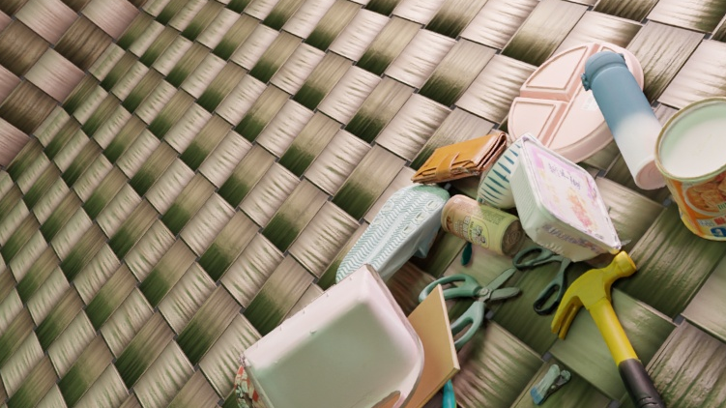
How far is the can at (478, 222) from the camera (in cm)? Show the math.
Edge pixels: (442, 210), (524, 241)
True span across the line of sight ≈ 12.5 cm
Span in the image = √((524 - 442)² + (241 - 210)²) = 88 px
Focal length ≈ 890 px
Depth = focal length · true span / span in the image = 890 · 12.5 / 88 = 126.4 cm
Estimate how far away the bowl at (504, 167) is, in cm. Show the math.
Edge pixels: (524, 134), (496, 208)
True span across the line of sight ≈ 11.1 cm
Span in the image = √((524 - 496)² + (208 - 134)²) = 79 px
Depth = focal length · true span / span in the image = 890 · 11.1 / 79 = 125.1 cm
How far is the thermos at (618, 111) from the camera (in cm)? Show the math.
Edge pixels: (594, 53), (664, 186)
True span across the line of sight ≈ 20.2 cm
Span in the image = √((664 - 594)² + (186 - 53)²) = 150 px
Depth = focal length · true span / span in the image = 890 · 20.2 / 150 = 119.9 cm
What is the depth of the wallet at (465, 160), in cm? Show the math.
Edge pixels: (413, 175), (505, 147)
True span across the line of sight ≈ 15.0 cm
Span in the image = √((505 - 413)² + (175 - 147)²) = 96 px
Depth = focal length · true span / span in the image = 890 · 15.0 / 96 = 139.1 cm
